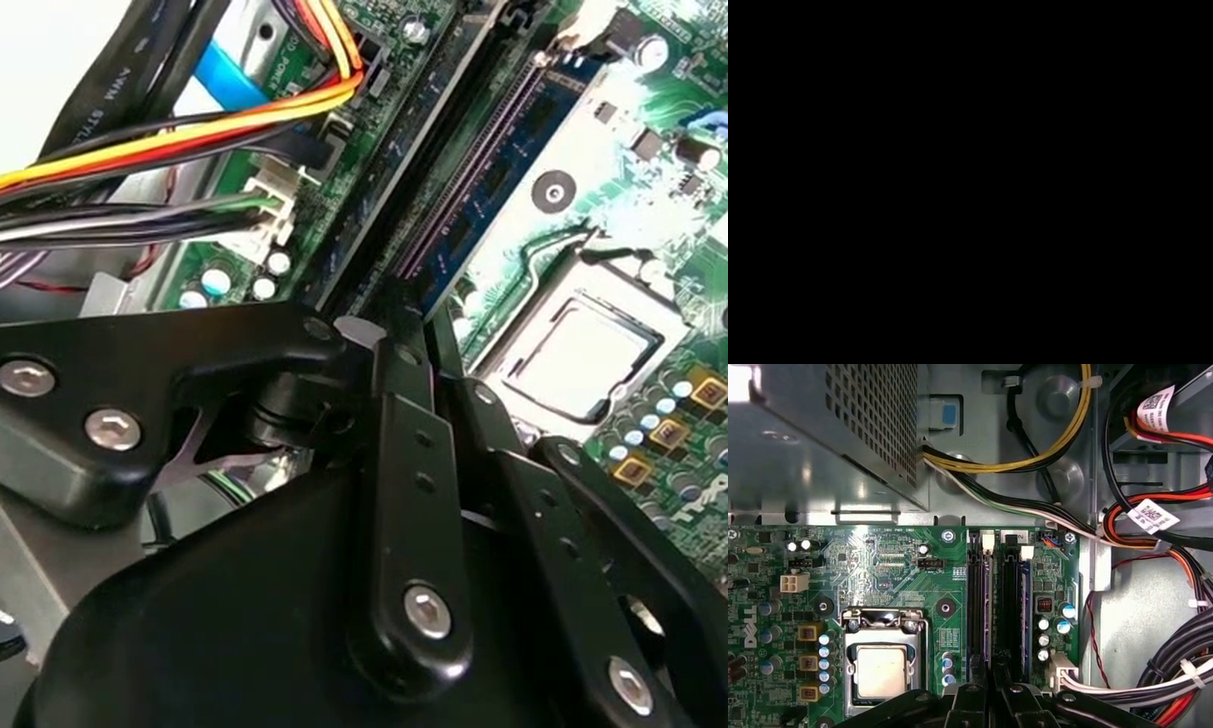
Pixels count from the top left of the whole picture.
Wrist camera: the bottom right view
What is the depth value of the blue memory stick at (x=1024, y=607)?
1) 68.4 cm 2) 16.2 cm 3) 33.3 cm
2)
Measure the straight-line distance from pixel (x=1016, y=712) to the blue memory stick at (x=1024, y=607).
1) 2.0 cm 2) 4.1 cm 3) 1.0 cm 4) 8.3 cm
4)
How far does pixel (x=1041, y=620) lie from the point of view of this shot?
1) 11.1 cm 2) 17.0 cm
2)
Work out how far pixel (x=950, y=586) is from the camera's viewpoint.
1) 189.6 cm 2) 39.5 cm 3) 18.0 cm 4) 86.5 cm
3)
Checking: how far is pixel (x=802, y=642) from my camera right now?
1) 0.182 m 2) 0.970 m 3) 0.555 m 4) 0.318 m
1)
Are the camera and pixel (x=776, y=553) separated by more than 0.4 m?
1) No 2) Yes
1)
